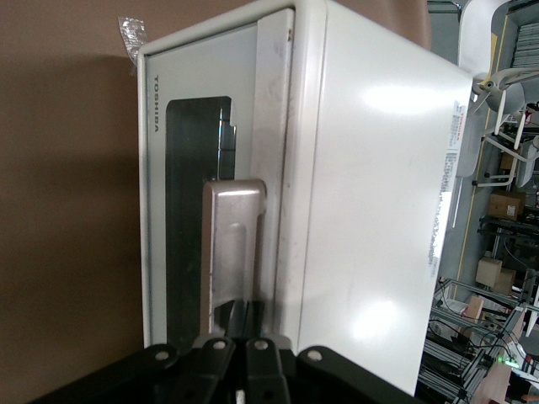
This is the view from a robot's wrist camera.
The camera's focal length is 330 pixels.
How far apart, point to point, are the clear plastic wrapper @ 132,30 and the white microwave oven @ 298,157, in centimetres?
22.7 centimetres
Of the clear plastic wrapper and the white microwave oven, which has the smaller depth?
The white microwave oven
